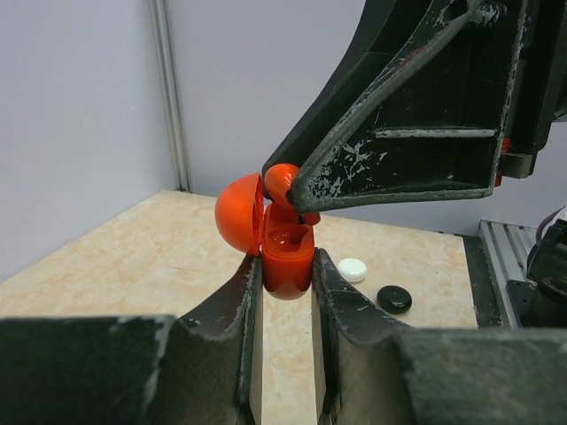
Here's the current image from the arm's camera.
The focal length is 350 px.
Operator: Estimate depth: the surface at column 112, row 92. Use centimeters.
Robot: 69.2 centimetres
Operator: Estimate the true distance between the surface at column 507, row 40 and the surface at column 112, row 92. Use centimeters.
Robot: 74.2 centimetres
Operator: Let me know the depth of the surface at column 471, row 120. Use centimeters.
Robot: 12.9 centimetres
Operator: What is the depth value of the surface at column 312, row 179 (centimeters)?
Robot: 10.8 centimetres
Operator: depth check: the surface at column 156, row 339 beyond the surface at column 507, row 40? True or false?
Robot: False
